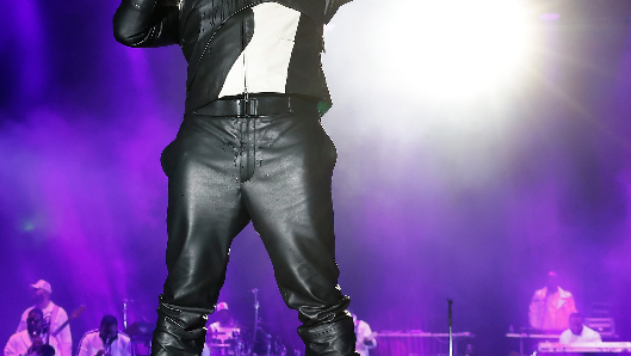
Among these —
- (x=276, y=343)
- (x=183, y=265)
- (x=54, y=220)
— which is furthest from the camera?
(x=54, y=220)

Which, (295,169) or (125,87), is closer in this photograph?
(295,169)

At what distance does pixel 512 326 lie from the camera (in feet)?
48.2

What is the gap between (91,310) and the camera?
14.1 m

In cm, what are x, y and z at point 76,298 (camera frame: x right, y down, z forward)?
(-437, 220, 1418)

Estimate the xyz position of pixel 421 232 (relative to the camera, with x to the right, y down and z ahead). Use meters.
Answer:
(2.07, 1.06, 15.74)

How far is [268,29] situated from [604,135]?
13173 mm

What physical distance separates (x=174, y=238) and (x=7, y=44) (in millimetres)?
11896

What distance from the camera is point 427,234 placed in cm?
1575

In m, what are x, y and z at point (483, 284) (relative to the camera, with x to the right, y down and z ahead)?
(3.25, 2.07, 15.72)

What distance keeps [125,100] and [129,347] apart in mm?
5530

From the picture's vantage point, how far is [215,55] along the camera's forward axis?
2.63m

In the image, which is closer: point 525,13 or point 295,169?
point 295,169

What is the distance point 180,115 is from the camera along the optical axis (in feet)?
46.2

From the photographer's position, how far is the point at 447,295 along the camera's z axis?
50.7ft

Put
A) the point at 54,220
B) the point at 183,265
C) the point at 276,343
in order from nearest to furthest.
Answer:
the point at 183,265 < the point at 276,343 < the point at 54,220

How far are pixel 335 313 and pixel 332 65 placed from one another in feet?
38.3

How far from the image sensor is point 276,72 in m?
2.57

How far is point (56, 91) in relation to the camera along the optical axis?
1374 cm

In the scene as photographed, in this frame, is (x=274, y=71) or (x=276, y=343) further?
(x=276, y=343)

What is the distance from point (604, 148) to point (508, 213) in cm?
206

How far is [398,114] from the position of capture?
1469cm

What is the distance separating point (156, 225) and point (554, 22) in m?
8.01
